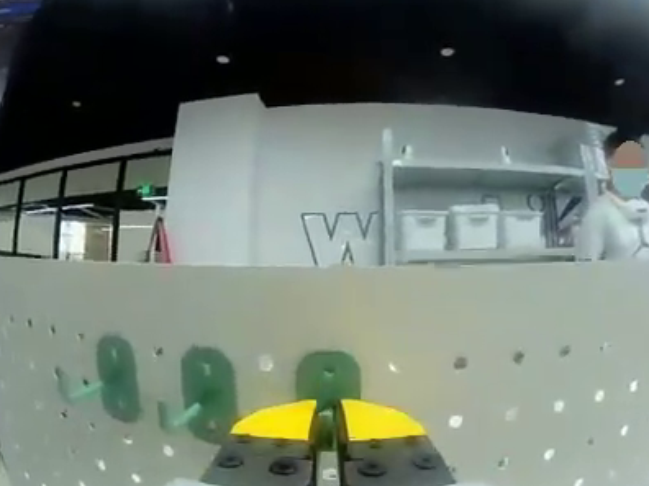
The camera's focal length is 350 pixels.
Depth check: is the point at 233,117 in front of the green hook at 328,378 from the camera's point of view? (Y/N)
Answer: N
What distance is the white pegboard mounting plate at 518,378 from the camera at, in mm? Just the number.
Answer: 119
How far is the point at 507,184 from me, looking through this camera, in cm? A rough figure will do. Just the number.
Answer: 228
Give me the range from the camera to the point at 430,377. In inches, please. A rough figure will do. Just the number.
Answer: 5
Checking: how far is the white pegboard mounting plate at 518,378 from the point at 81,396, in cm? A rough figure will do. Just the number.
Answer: 21
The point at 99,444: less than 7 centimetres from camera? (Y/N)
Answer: N
